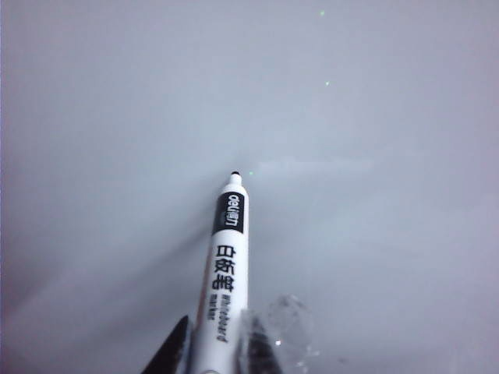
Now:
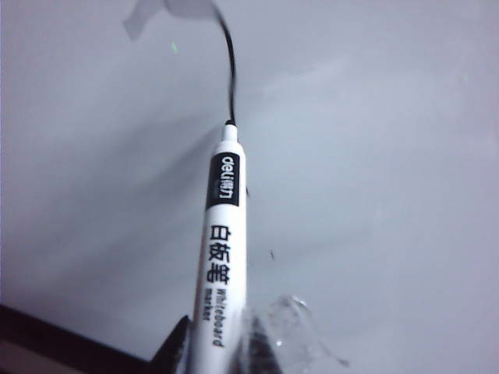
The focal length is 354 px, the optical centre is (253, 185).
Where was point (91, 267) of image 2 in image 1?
out of view
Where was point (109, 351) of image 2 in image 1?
out of view
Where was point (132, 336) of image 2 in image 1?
out of view
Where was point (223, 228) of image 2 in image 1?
moved
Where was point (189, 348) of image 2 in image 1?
on the gripper
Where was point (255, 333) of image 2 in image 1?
on the gripper
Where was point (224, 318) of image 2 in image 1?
moved
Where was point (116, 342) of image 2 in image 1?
out of view
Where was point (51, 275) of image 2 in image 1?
out of view
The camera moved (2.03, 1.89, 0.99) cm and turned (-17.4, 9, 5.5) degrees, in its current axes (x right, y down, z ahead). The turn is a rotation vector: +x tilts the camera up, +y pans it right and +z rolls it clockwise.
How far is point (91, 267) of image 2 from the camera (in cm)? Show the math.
Same point in image 1: out of view, so can't triangulate
Estimated depth ≈ 35.9 cm
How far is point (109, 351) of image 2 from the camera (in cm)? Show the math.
Same point in image 1: out of view, so can't triangulate
Estimated depth ≈ 43.8 cm
